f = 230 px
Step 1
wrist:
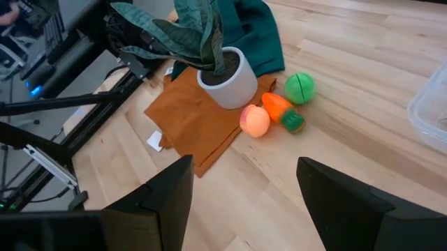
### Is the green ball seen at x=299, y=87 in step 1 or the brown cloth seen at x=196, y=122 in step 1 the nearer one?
green ball

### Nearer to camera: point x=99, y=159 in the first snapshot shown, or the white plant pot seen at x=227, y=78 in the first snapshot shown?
white plant pot seen at x=227, y=78 in the first snapshot shown

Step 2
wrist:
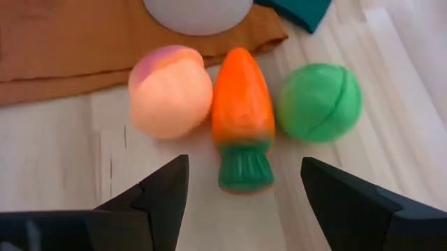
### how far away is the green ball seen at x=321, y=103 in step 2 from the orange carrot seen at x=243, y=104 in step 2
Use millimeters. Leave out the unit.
42

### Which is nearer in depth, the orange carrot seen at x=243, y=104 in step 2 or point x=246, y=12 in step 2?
orange carrot seen at x=243, y=104 in step 2

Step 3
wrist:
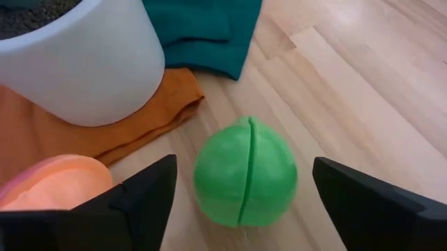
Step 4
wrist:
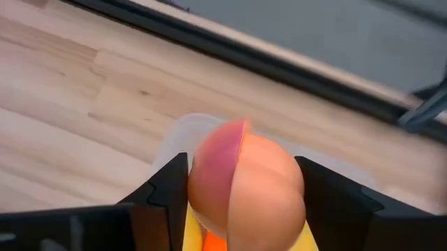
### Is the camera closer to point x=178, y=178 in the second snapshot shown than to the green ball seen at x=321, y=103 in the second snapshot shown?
yes

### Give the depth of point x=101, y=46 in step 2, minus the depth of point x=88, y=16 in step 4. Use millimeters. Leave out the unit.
-90

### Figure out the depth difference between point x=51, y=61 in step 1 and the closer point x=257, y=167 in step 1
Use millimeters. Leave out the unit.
500

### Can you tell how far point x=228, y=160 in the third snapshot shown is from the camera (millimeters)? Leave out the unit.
93

